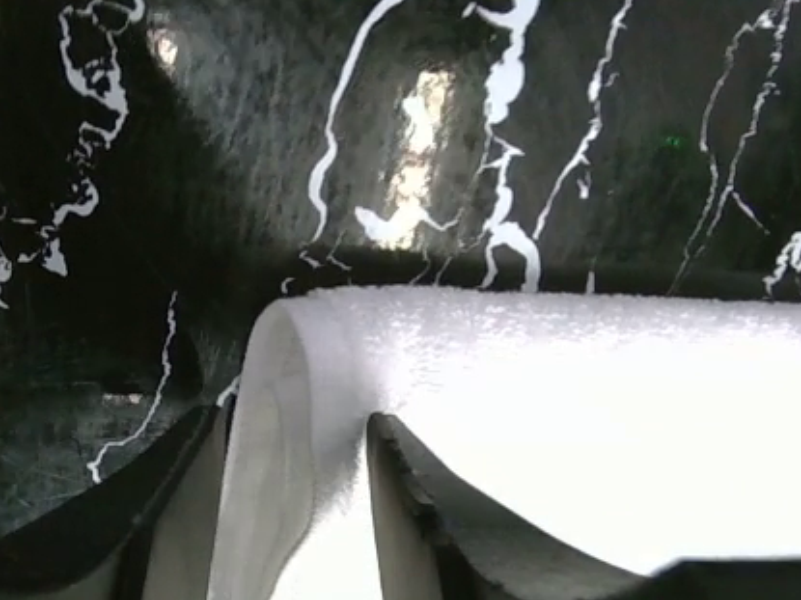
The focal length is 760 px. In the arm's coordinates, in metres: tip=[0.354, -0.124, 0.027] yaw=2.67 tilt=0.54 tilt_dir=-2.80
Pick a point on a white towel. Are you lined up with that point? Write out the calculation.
White towel: pixel (659, 431)
Going straight down, the gripper lands at: (284, 420)
Gap right in the image ≈ 0.109 m
Gap up in the image ≈ -0.030 m
Image right, in the arm's axes = (cos(yaw), sin(yaw)) = (cos(2.67), sin(2.67)) = (-0.891, 0.454)
Image up, in the arm's axes = (-sin(yaw), cos(yaw)) = (-0.454, -0.891)
Move = gap right · image right + gap up · image up = 0.109 · (-0.891, 0.454) + (-0.030) · (-0.454, -0.891) = (-0.083, 0.076) m
New position = tip + move = (0.354, -0.124) + (-0.083, 0.076) = (0.271, -0.048) m
Distance to move = √((-0.083)² + 0.076²) = 0.113 m
Lined up (within 0.02 m)? 0.113 ≥ 0.02, so no
